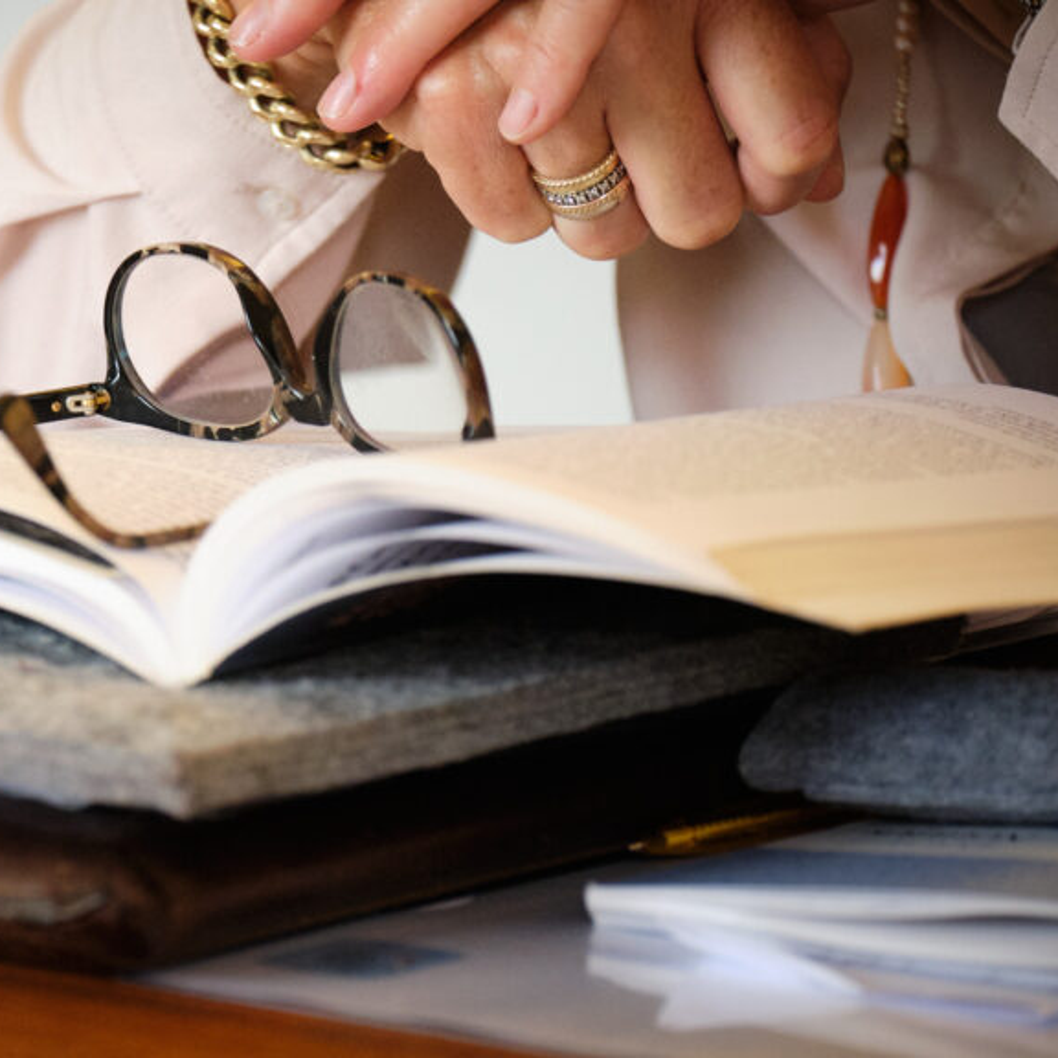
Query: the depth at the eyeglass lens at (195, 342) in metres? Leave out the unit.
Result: 0.621
